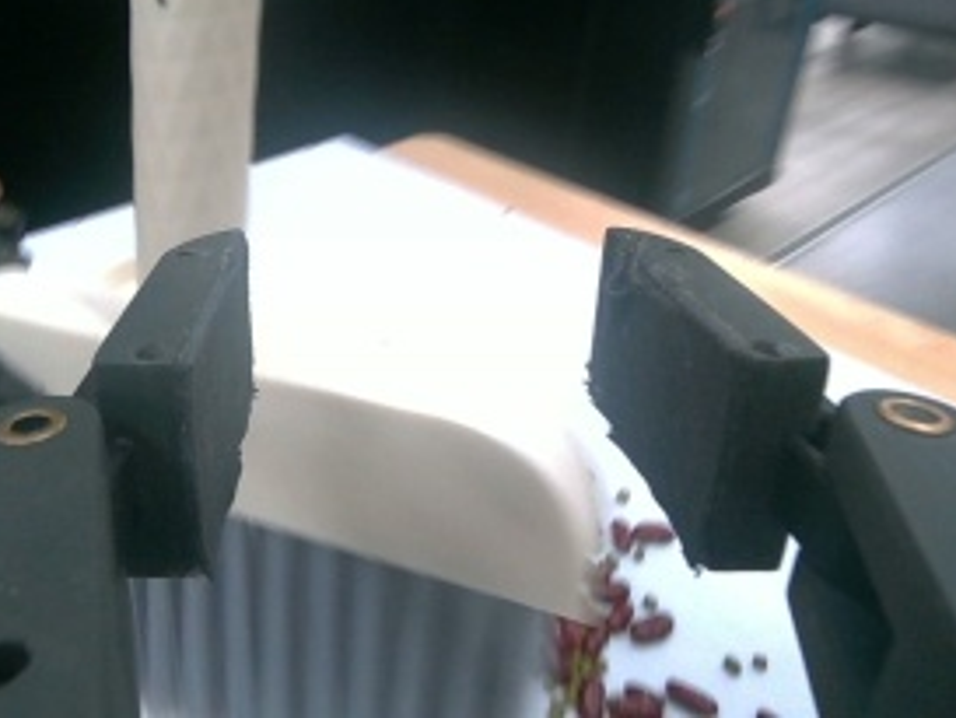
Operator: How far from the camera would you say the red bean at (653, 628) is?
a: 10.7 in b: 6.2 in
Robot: a
